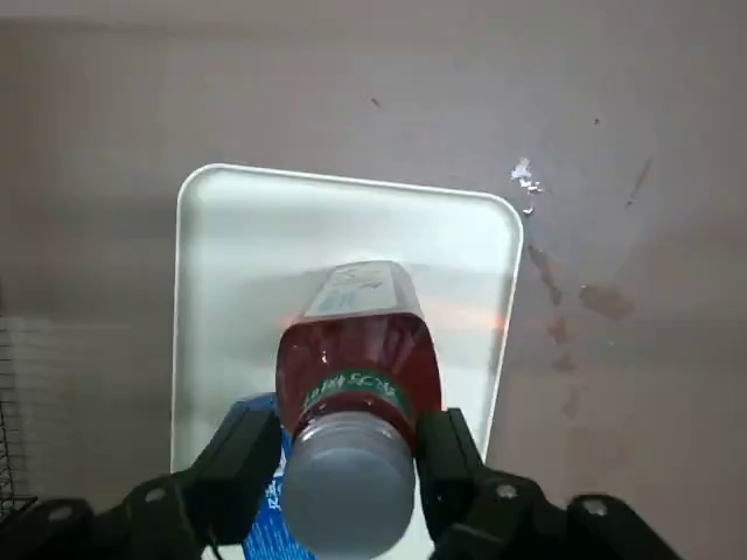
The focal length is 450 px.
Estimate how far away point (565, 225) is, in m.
0.354
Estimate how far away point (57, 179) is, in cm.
34.8
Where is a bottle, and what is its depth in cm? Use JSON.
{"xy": [339, 504], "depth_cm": 12.3}
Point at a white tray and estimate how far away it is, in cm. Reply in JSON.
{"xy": [263, 233], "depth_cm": 35.5}
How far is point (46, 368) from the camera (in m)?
0.377
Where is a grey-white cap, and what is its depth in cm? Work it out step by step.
Position in the image: (348, 483)
Opposite edges: (284, 485), (413, 485)
Apparent size = 413 - 284 = 129 px
Actual size: about 3.6 cm
Depth = focal length * actual size / apparent size = 450 * 3.6 / 129 = 12.6 cm
